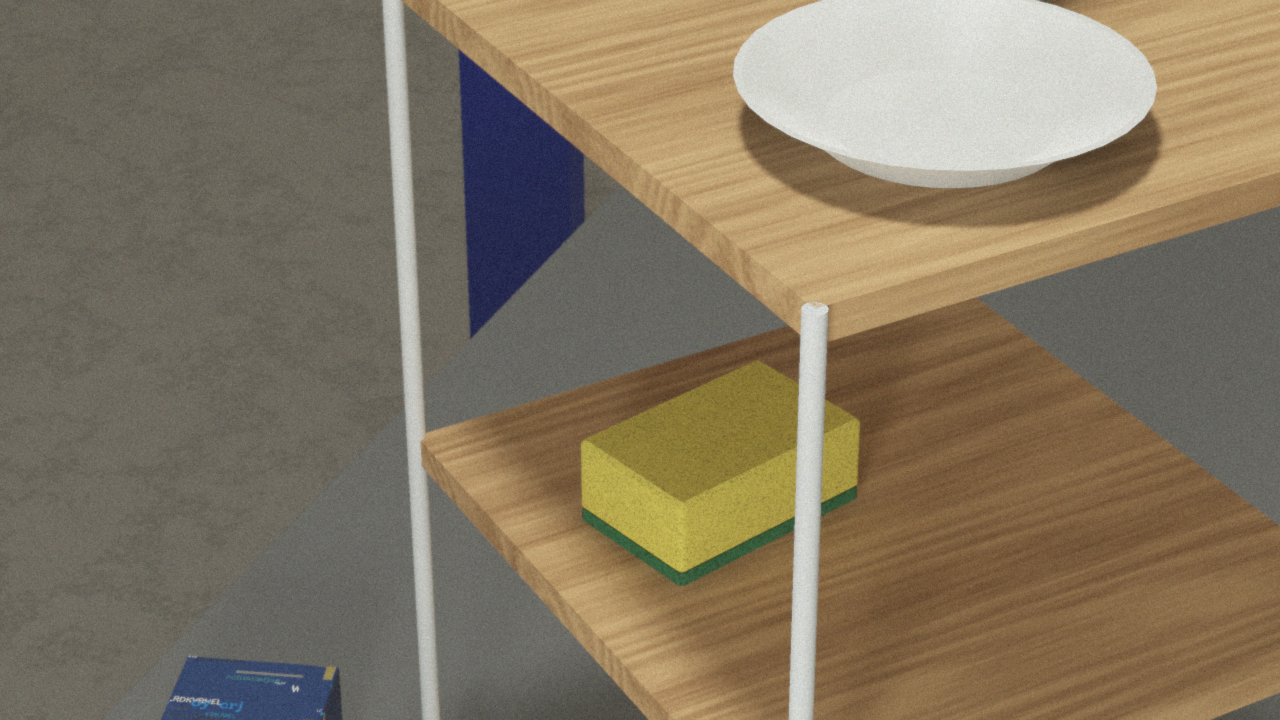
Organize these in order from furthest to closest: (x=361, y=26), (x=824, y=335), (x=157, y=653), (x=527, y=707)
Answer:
(x=361, y=26)
(x=157, y=653)
(x=527, y=707)
(x=824, y=335)

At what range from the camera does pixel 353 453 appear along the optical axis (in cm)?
335.0

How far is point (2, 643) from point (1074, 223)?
229.8 cm

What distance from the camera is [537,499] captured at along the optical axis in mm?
1178

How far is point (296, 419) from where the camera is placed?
341.5 cm

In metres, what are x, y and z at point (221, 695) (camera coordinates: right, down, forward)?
(-0.199, 0.159, 1.332)

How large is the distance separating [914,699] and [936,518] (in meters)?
0.122

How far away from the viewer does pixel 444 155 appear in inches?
158.06

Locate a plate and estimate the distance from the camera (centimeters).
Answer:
(945, 86), 99.8 centimeters

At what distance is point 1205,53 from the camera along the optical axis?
103.0 cm

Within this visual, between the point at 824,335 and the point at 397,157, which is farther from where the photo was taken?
the point at 397,157

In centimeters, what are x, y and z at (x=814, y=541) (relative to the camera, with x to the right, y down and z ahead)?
(5.7, 5.9, 91.4)

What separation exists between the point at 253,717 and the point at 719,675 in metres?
0.325

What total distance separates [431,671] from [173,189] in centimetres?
273.1

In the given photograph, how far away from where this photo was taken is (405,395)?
3.961 ft

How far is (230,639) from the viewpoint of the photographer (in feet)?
4.876

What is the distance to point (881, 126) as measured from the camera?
3.185 feet
